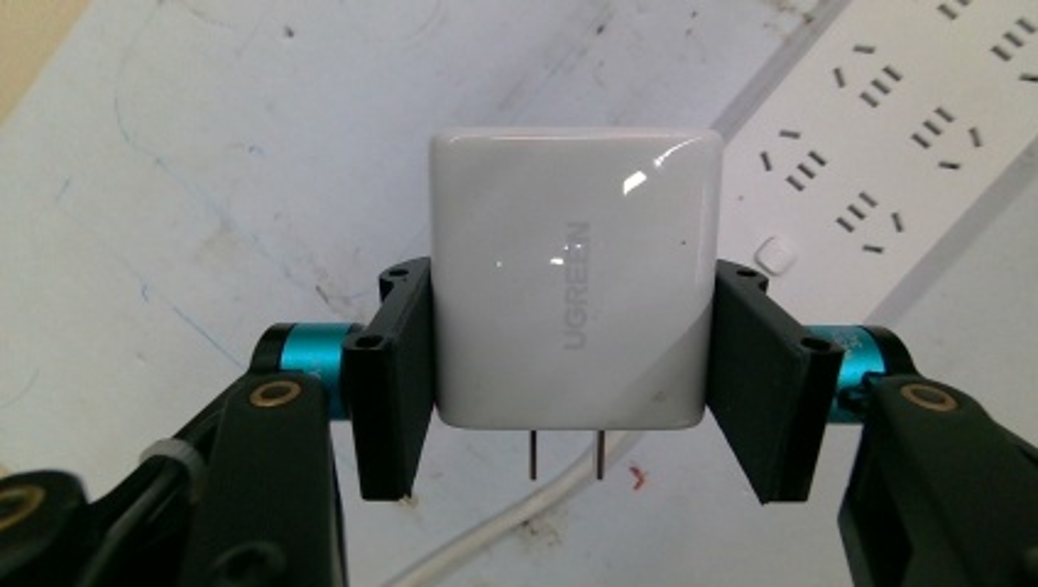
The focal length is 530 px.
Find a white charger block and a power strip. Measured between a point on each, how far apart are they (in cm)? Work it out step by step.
White charger block: pixel (574, 209), depth ≈ 8.9 cm
Power strip: pixel (892, 128), depth ≈ 20.4 cm
Offset in the image plane ≈ 14.4 cm
Depth offset = 20.4 − 8.9 = 11.5 cm
Total distance = √(offset in the image plane² + depth offset²) = √(14.4² + 11.5²) = 18.4 cm
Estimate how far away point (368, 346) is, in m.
0.077
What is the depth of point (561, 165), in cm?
8.8
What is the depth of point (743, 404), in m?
0.086
